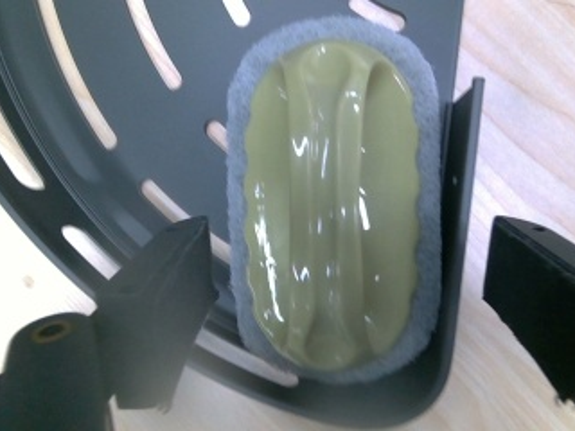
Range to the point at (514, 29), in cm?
Approximately 15.2 cm
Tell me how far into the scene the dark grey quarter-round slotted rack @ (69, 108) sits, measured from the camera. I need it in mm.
Approximately 184 mm
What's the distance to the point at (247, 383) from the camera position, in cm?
Approximately 15.8 cm
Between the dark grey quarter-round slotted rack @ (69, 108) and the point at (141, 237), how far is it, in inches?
Approximately 2.7 in
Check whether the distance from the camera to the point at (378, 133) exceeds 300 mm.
No
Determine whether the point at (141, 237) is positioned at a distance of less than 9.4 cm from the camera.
No
